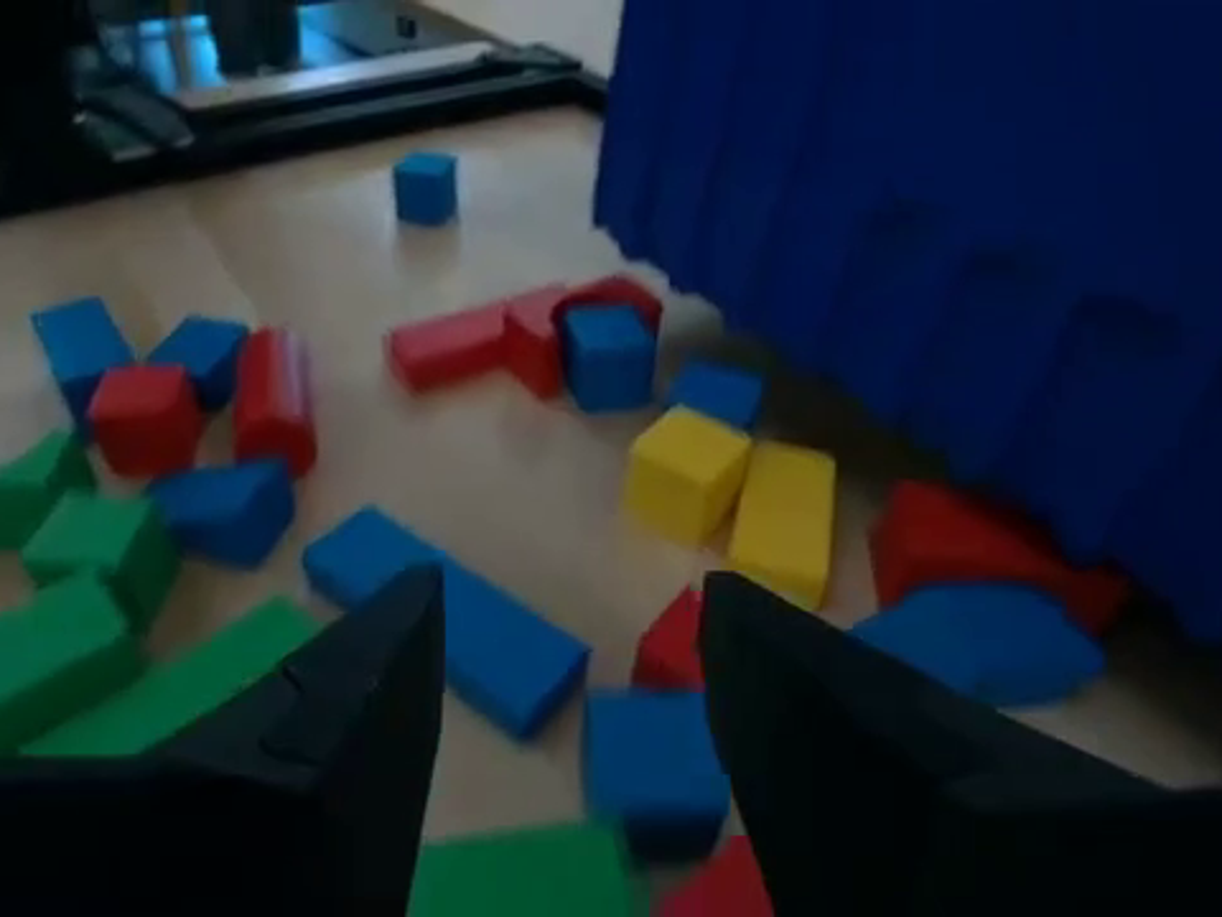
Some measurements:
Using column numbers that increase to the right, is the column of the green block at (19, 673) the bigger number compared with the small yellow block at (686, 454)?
no

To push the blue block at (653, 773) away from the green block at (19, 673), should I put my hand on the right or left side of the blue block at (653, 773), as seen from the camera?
left

